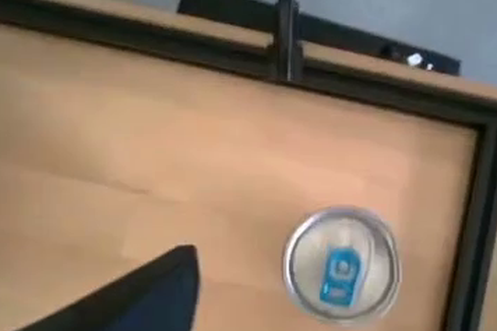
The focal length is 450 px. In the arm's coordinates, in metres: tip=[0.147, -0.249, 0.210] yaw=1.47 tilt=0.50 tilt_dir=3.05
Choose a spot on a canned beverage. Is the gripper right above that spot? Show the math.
Canned beverage: pixel (341, 254)
Where the gripper would land: (321, 266)
Error right in the picture: about 0.014 m
Error up in the picture: about 0.008 m
Picture right, in the arm's axes = (cos(yaw), sin(yaw)) = (cos(1.47), sin(1.47)) = (0.101, 0.995)
Picture up, in the arm's axes = (-sin(yaw), cos(yaw)) = (-0.995, 0.101)
Move = error right * picture right + error up * picture up = 0.014 * (0.101, 0.995) + 0.008 * (-0.995, 0.101) = (-0.007, 0.015) m
New position = tip + move = (0.147, -0.249) + (-0.007, 0.015) = (0.140, -0.234) m
Length of the move = sqrt((-0.007)^2 + 0.015^2) = 0.017 m
Lined up (within 0.02 m)? 0.017 < 0.02, so yes
